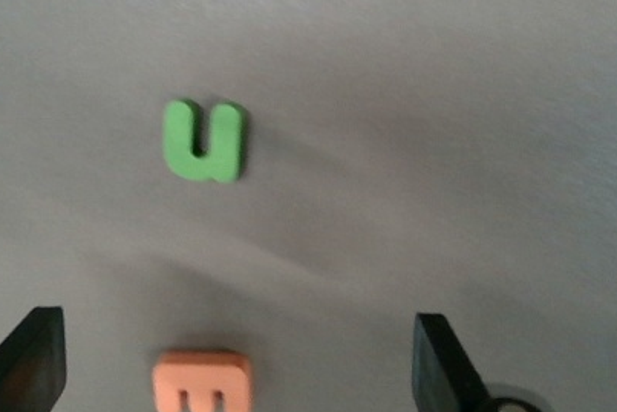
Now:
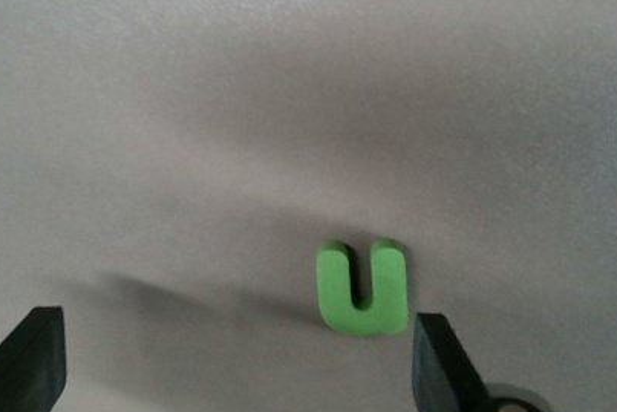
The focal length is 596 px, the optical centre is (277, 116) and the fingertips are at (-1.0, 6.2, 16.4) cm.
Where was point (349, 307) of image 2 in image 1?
[189, 154]
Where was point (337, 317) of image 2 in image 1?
[177, 162]
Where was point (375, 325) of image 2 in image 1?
[209, 172]
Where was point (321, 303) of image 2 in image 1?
[165, 147]
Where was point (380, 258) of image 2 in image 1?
[220, 114]
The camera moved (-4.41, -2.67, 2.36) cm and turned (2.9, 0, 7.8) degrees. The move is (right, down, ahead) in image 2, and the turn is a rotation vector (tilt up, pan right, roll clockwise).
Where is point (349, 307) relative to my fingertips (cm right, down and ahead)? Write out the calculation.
Match in image 1: (189, 154)
Lens distortion: small
With the camera's turn undone = (189, 154) rotated by (-2.9, 0, -7.8) degrees = (197, 196)
Shift in x = 197 − 349 = -152 px
Pixels from centre = 197 − 277 = -80 px
Depth = (focal length × move right − pixels from centre × move ahead) ÷ shift = (596 × (-4.41) − (-80) × 2.36) ÷ (-152) = (-2628.36 − (-188.8)) ÷ (-152) = -2439.56 ÷ (-152) = 16.0 cm
Right of the camera = (x − centre x) × depth ÷ focal length = (349 − 277) × 16.0 ÷ 596 = 1.9 cm
Down from the camera = (y − centre y) × depth ÷ focal length = (307 − 116) × 16.0 ÷ 596 = 5.1 cm
From the fingertips = (right, down, depth) − fingertips = (1.9, 5.1, 16.0) − (-1.0, 6.2, 16.4) = (2.9, -1.1, -0.4) cm
Between the fingers? maybe
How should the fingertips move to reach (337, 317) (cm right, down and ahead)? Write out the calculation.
Match in image 1: (177, 162)
Lens distortion: small
With the camera's turn undone = (177, 162) rotated by (-2.9, 0, -7.8) degrees = (186, 206)
Shift in x = 186 − 337 = -151 px
Pixels from centre = 186 − 277 = -91 px
Depth = (focal length × move right − pixels from centre × move ahead) ÷ shift = (596 × (-4.41) − (-91) × 2.36) ÷ (-151) = (-2628.36 − (-214.76)) ÷ (-151) = -2413.6 ÷ (-151) = 16.0 cm
Right of the camera = (x − centre x) × depth ÷ focal length = (337 − 277) × 16.0 ÷ 596 = 1.6 cm
Down from the camera = (y − centre y) × depth ÷ focal length = (317 − 116) × 16.0 ÷ 596 = 5.4 cm
From the fingertips = (right, down, depth) − fingertips = (1.6, 5.4, 16.0) − (-1.0, 6.2, 16.4) = (2.6, -0.8, -0.4) cm
Between the fingers? maybe
